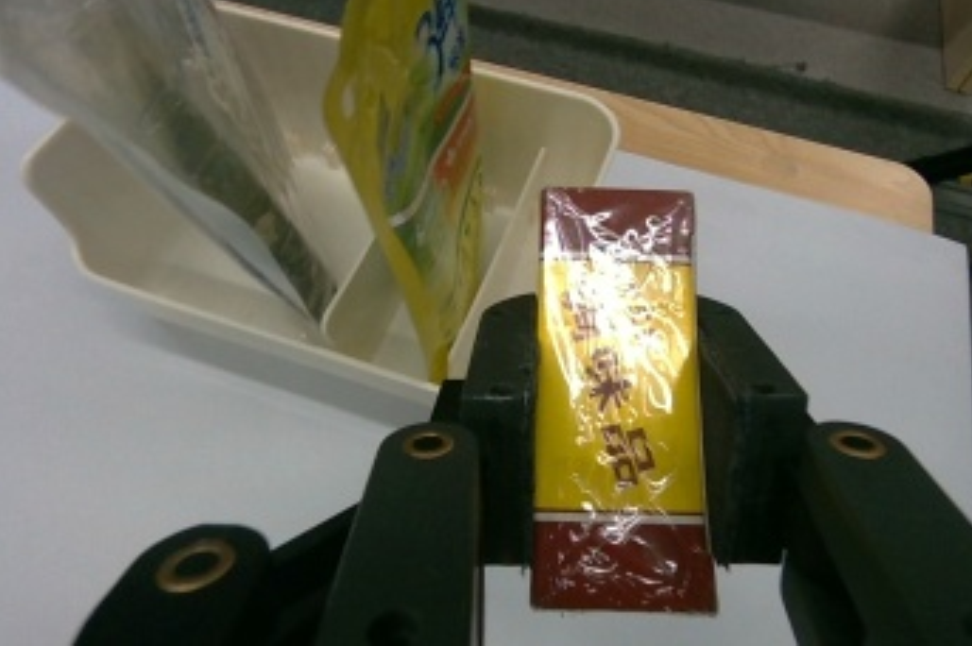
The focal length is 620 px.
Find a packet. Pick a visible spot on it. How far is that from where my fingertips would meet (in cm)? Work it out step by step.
Where the fingertips would meet: at (600, 341), depth ≈ 11.2 cm
Packet: at (622, 553), depth ≈ 8.4 cm
Ahead = object depth − fingertip depth = 8.4 − 11.2 = -2.8 cm
Right of the fingertips ≈ 0.1 cm
Down from the fingertips ≈ 2.7 cm
Straight-line distance = √(ahead² + right² + down²) = √((-2.8)² + 0.1² + 2.7²) = 3.9 cm
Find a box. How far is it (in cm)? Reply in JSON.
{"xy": [551, 128], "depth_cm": 29.8}
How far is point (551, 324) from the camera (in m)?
0.094
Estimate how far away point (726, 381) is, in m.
0.078
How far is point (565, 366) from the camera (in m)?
0.092
